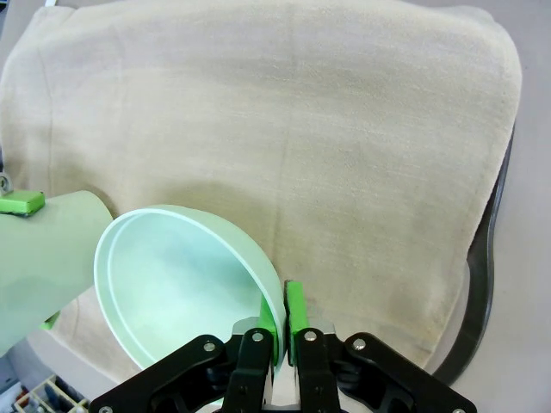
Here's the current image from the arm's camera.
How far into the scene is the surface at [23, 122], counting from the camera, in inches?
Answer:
8.7 in
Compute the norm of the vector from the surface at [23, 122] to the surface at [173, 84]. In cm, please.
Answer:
18.8 cm
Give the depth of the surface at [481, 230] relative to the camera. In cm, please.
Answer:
12.1 cm
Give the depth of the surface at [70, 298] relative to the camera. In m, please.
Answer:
0.170 m
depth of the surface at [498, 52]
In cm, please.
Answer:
9.7 cm
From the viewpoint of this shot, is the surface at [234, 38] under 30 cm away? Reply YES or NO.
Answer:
YES
